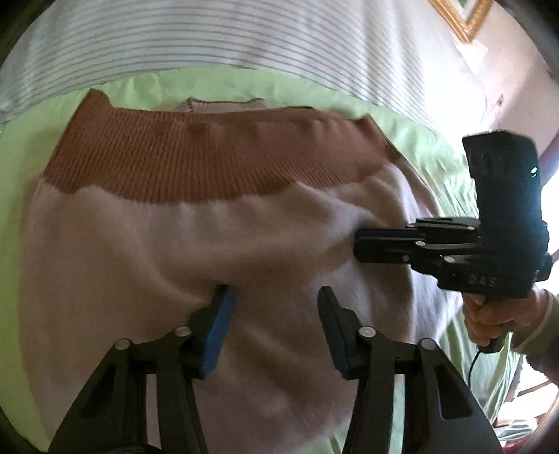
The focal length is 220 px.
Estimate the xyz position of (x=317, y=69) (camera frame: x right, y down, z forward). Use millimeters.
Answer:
(64, -252, 259)

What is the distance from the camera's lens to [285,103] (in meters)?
0.243

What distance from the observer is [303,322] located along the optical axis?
0.111 meters

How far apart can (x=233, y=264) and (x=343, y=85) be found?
0.345 m

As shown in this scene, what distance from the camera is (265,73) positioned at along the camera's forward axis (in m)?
0.223

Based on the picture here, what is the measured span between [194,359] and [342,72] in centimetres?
39.2

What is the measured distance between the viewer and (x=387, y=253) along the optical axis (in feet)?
0.443

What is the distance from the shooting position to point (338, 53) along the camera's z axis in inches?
9.19

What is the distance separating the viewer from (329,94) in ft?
0.900

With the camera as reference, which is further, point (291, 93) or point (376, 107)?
point (376, 107)

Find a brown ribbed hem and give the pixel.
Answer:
(209, 163)

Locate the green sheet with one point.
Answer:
(21, 147)

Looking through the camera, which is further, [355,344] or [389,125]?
[389,125]

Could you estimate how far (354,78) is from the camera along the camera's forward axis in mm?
280

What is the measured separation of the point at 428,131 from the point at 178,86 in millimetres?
557

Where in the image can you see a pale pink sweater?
(174, 265)

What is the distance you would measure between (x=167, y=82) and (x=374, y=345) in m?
0.300

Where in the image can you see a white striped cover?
(244, 38)

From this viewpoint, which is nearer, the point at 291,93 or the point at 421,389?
the point at 421,389

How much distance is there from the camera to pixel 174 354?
6.0 centimetres

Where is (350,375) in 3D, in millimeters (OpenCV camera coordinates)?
(26, 51, 61)
